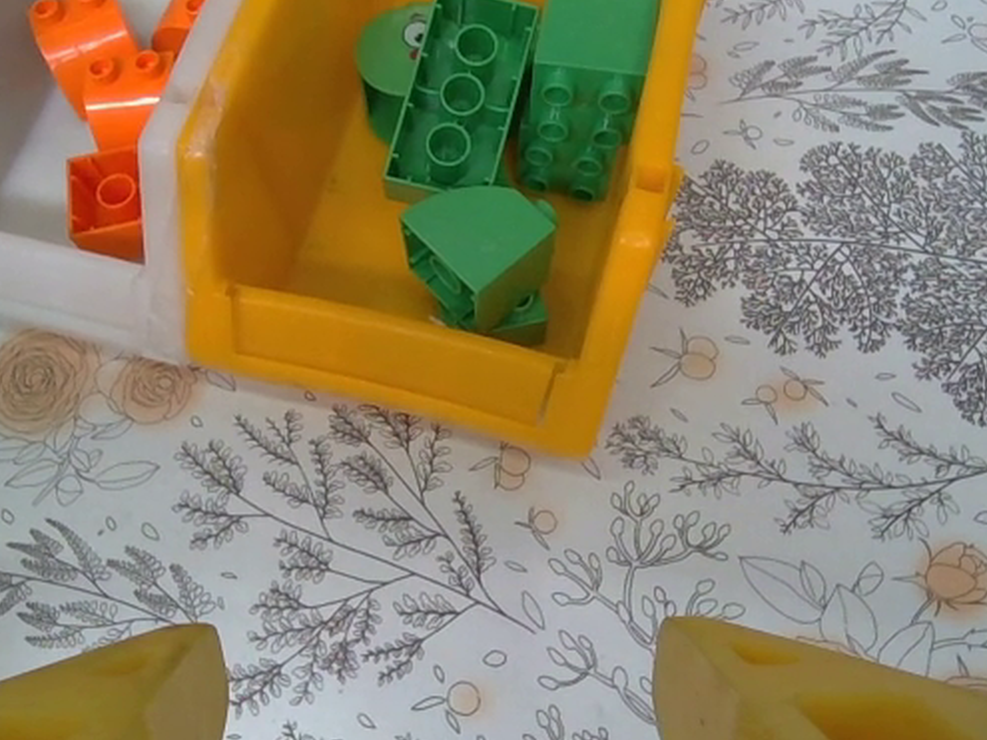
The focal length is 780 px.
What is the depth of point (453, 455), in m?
0.24
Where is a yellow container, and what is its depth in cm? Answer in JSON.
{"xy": [329, 282], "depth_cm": 26.3}
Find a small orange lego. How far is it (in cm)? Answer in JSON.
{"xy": [80, 26], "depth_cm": 27.7}
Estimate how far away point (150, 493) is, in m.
0.24
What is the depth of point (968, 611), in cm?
21.5
